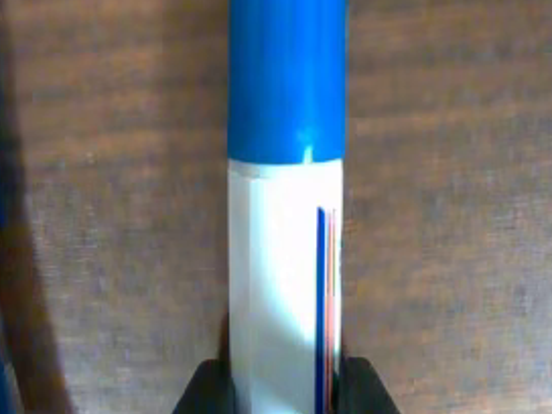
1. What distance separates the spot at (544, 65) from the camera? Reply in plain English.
I'd estimate 9.2 centimetres.
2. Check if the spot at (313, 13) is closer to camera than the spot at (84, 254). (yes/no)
yes
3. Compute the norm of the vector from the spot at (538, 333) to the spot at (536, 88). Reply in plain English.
Just about 3.7 centimetres.
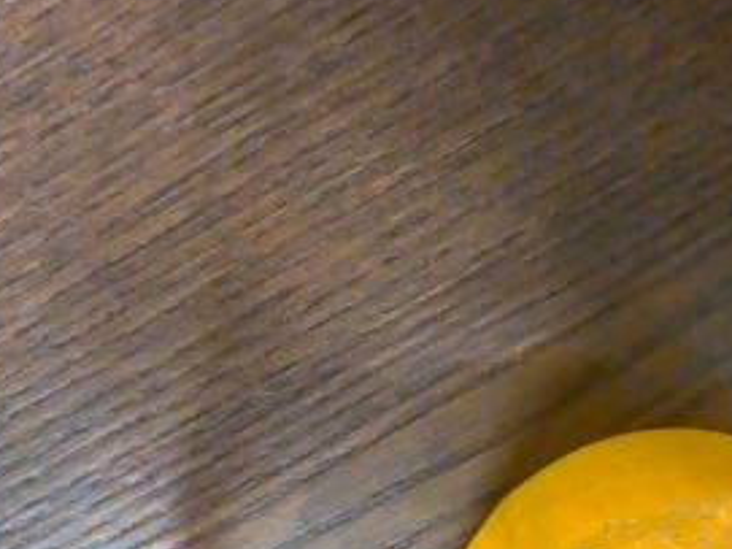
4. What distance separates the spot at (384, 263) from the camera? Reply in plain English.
I'd estimate 9.9 centimetres.
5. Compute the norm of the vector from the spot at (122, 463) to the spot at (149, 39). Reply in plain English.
Just about 4.7 centimetres.
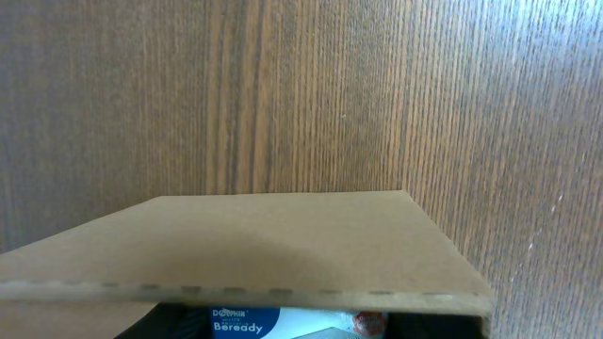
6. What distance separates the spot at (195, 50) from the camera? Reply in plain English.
I'd estimate 16.1 centimetres.
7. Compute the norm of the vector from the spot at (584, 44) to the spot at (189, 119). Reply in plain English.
Just about 19.0 centimetres.
